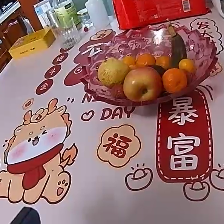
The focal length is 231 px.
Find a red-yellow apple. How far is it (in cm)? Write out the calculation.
Position in the image: (142, 82)
Endpoints: (123, 86), (161, 82)
Size in pixels = sqrt((161 - 123)^2 + (86 - 82)^2) = 38 px
Actual size ≈ 6.5 cm
Depth = focal length * actual size / size in pixels = 231 * 6.5 / 38 = 39.5 cm
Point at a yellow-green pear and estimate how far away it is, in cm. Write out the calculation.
Position in the image: (114, 70)
Endpoints: (101, 83), (123, 61)
Size in pixels = sqrt((123 - 101)^2 + (83 - 61)^2) = 31 px
Actual size ≈ 5.9 cm
Depth = focal length * actual size / size in pixels = 231 * 5.9 / 31 = 44.0 cm
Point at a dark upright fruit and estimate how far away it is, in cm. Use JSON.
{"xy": [178, 46], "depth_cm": 44.2}
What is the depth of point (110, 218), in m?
0.334
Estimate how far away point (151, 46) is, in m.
0.525
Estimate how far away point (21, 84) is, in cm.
65.1
